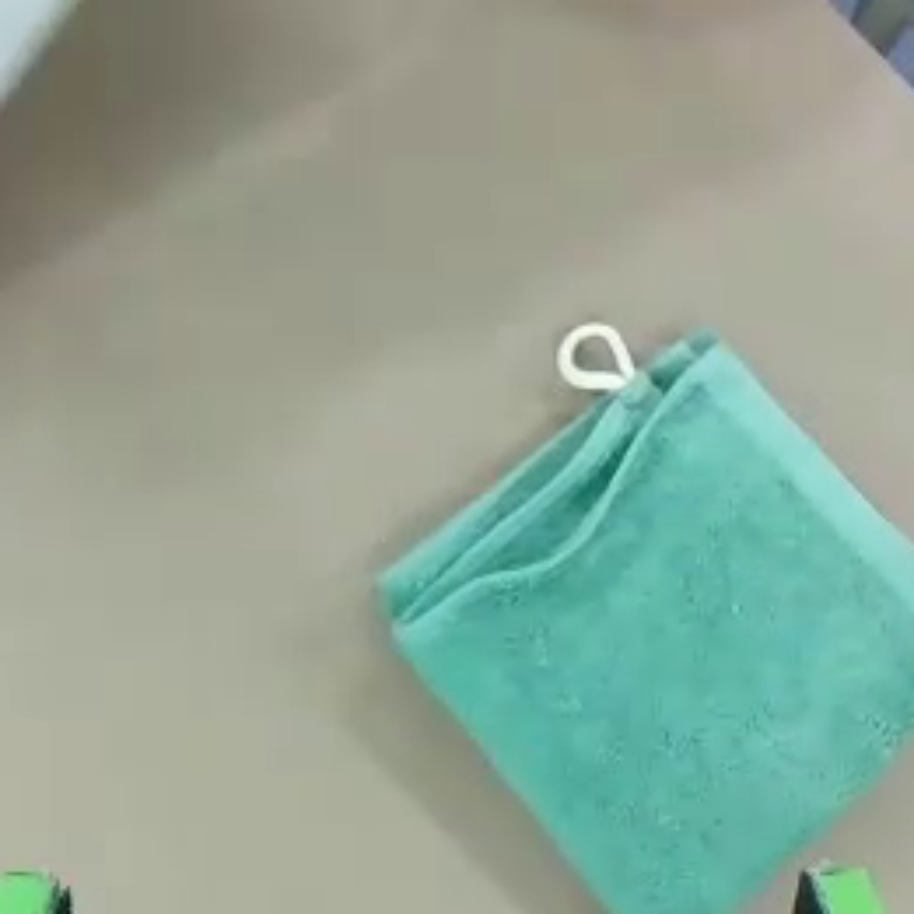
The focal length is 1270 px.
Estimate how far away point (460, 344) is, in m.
0.48
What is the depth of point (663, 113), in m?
0.51
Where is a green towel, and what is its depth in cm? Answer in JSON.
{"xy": [677, 628], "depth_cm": 45.5}
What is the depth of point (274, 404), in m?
0.47
